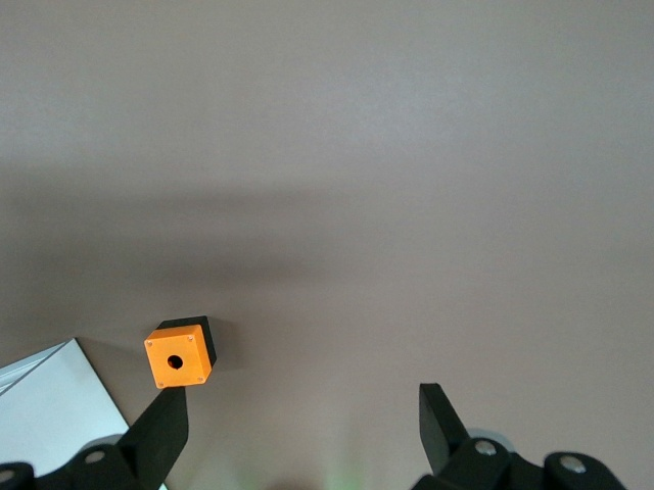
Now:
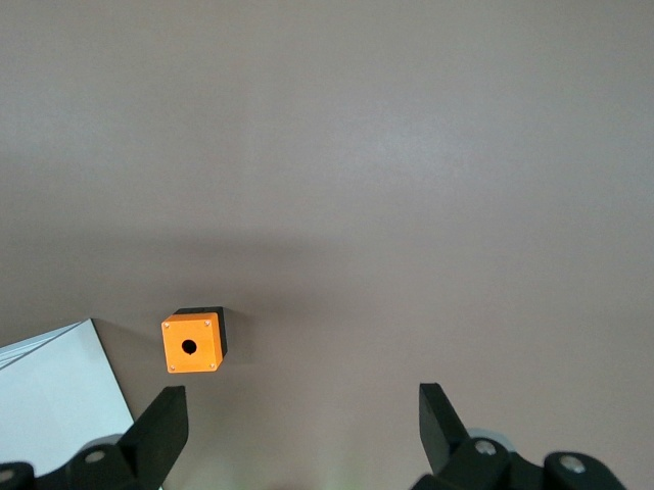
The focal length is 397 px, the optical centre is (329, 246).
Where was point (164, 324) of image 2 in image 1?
[147, 341]
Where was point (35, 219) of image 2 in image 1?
[1, 243]
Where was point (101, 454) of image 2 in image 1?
on the gripper
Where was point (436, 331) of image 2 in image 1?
[428, 322]
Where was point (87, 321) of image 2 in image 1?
[71, 340]
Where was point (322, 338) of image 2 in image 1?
[312, 338]
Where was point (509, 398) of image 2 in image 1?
[506, 382]
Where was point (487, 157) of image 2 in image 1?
[471, 139]
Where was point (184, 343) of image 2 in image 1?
[169, 359]
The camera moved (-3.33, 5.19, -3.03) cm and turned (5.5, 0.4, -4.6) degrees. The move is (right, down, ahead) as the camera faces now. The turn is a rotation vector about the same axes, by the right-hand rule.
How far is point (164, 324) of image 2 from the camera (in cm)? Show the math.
Same point in image 1: (147, 341)
Lens distortion: small
With the camera's turn undone = (147, 341) rotated by (-5.5, -0.4, 4.6) degrees = (130, 367)
Shift in y = 367 − 324 = 43 px
Pixels from centre = 367 − 246 = 121 px
Depth = (focal length × move down − pixels from centre × move ahead) / shift = (397 × 5.19 − 121 × (-3.03)) / 43 = (2060.43 − (-366.63)) / 43 = 2427.06 / 43 = 56.4 cm
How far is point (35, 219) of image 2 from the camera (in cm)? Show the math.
Same point in image 1: (1, 243)
Lens distortion: small
With the camera's turn undone = (1, 243) rotated by (-5.5, -0.4, 4.6) degrees = (-4, 255)
Shift in x = -4 − 35 = -39 px
Pixels from centre = -4 − 329 = -333 px
Depth = (focal length × move right − pixels from centre × move ahead) / shift = (397 × (-3.33) − (-333) × (-3.03)) / (-39) = (-1322.01 − 1008.99) / (-39) = -2331 / (-39) = 59.8 cm
